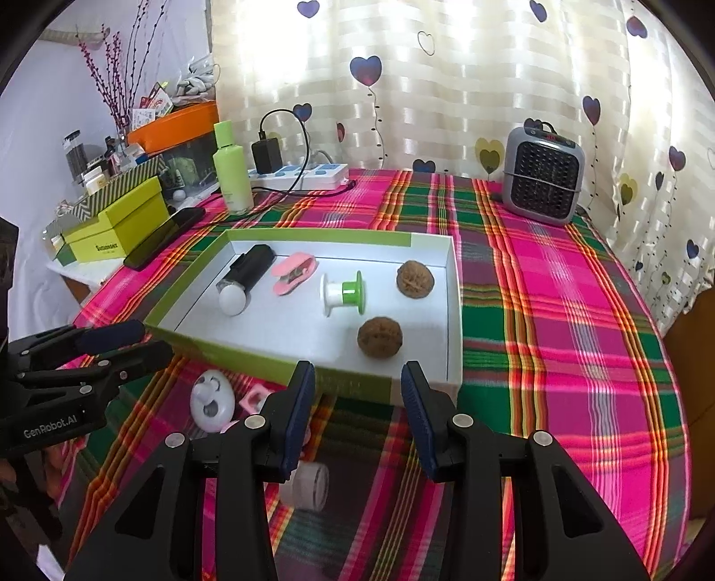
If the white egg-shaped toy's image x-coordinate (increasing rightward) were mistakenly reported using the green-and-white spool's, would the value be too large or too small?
too large
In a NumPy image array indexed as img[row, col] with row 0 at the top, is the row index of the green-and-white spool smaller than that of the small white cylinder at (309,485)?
yes
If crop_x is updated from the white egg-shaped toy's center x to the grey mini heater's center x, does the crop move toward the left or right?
right
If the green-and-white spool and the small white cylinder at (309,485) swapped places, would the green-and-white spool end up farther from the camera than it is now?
no
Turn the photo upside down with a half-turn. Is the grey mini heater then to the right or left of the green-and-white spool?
left
